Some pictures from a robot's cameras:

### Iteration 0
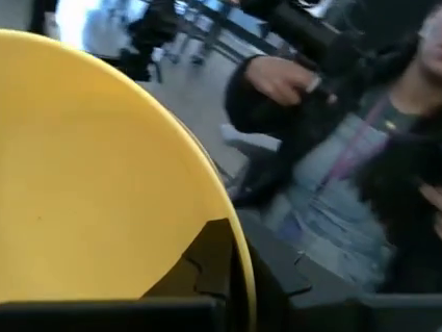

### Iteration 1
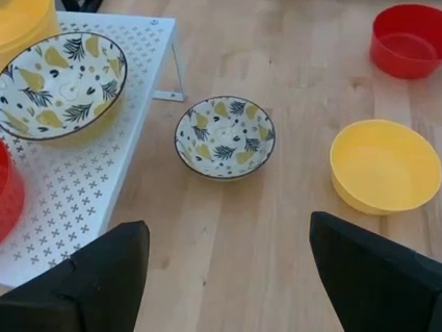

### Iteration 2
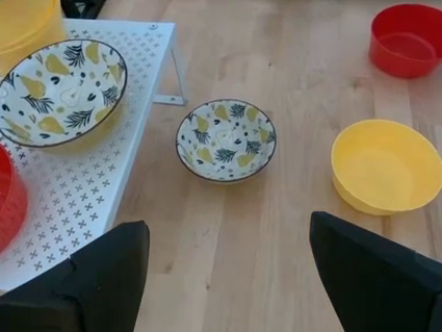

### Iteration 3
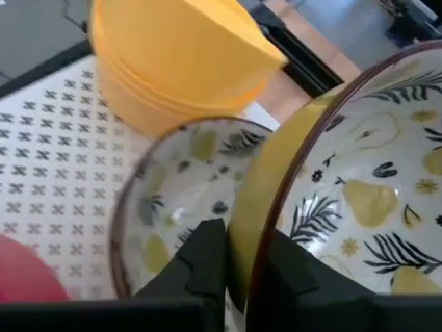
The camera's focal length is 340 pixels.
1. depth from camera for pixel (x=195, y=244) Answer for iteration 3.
0.081 meters.
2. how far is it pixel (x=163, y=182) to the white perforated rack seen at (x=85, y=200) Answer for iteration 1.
0.164 meters.
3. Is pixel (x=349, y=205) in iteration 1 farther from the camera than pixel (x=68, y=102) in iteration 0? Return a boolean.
True
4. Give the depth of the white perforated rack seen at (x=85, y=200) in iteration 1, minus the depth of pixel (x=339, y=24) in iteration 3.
-2.429 meters.
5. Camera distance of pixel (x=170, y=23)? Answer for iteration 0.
0.729 meters.
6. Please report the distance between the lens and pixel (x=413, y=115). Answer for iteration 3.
0.143 meters.
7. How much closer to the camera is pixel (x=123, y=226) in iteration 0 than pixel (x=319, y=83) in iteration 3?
0.459 meters.
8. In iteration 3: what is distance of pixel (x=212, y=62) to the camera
0.181 meters.
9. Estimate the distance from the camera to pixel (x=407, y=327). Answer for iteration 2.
0.067 meters.
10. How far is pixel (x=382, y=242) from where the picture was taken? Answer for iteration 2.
0.084 meters.
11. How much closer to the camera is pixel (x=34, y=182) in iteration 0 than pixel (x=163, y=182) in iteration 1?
0.318 meters.
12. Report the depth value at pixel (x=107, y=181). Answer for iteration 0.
0.118 meters.
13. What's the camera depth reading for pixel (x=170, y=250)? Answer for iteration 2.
0.397 meters.
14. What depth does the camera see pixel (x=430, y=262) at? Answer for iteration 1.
0.074 meters.
